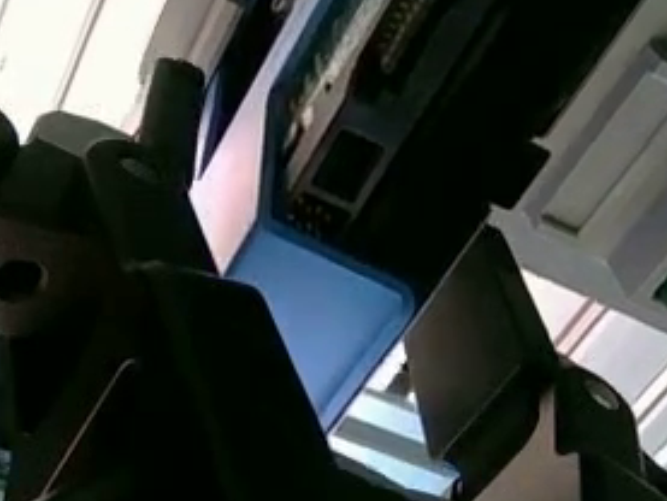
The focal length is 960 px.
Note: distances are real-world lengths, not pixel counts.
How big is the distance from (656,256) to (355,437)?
0.404 feet

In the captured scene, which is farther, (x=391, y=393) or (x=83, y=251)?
(x=391, y=393)

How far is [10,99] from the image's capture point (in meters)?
0.264

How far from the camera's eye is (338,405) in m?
0.121

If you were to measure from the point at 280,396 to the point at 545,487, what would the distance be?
3.5cm

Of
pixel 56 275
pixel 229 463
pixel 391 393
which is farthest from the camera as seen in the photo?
pixel 391 393

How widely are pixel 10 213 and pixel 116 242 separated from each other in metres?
0.013

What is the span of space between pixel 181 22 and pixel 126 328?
0.169 metres

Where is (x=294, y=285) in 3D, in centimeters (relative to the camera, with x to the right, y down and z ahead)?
(-0.5, 0.4, 11.3)

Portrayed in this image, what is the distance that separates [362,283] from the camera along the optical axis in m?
0.113

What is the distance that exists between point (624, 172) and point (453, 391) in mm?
154

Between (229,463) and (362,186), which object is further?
(362,186)

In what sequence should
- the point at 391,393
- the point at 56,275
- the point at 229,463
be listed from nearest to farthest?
the point at 229,463
the point at 56,275
the point at 391,393

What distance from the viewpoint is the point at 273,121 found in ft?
0.428

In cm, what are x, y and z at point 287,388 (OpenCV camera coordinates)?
(-0.4, 1.2, 8.5)

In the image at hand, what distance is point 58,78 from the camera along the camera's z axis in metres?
0.261

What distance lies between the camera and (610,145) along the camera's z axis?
0.265m

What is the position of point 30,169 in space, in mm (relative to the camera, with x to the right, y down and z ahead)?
(-37, -10, 112)

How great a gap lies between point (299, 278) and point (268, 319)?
1.9cm

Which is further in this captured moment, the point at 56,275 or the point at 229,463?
the point at 56,275

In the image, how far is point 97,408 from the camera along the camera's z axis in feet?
0.306

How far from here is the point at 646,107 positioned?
259 mm

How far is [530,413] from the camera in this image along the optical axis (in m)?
0.122
